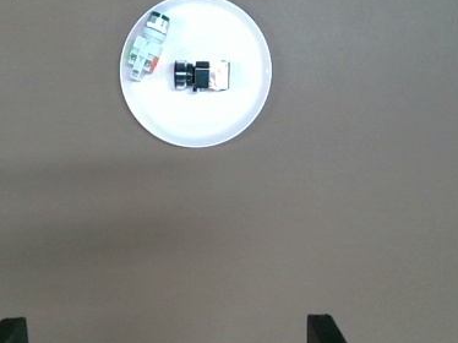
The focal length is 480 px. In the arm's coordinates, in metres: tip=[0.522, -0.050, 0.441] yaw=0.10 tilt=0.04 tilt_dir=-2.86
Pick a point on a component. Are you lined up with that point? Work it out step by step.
Component: at (148, 45)
Spot straight below the gripper: (202, 155)
Gap right in the picture ~ -0.060 m
Gap up in the picture ~ 0.137 m
Picture right, in the arm's axes = (cos(yaw), sin(yaw)) = (cos(0.10), sin(0.10)) = (0.995, 0.100)
Picture up, in the arm's axes = (-sin(yaw), cos(yaw)) = (-0.100, 0.995)
Move = gap right * picture right + gap up * picture up = -0.060 * (0.995, 0.100) + 0.137 * (-0.100, 0.995) = (-0.073, 0.130) m
Target = tip + move = (0.522, -0.050) + (-0.073, 0.130) = (0.449, 0.080) m
Length of the move = sqrt((-0.073)**2 + 0.130**2) = 0.149 m
Lined up (within 0.02 m)? 0.149 >= 0.02, so no
